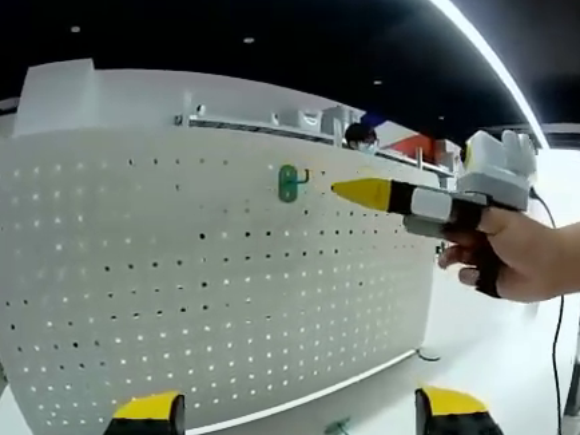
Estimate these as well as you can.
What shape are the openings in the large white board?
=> Small and round
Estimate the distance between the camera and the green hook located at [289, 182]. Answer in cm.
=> About 34 cm.
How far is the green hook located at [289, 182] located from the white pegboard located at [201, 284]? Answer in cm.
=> About 15 cm.
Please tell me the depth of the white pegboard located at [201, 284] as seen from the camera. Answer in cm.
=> About 29 cm.
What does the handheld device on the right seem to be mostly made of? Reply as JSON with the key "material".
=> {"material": "plastic"}
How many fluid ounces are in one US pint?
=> 16 fluid ounces
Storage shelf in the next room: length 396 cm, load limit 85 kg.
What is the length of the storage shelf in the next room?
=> The storage shelf is 396 cm long.
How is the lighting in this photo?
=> The room is brightly lit, with a glowing strip light against a dark ceiling.
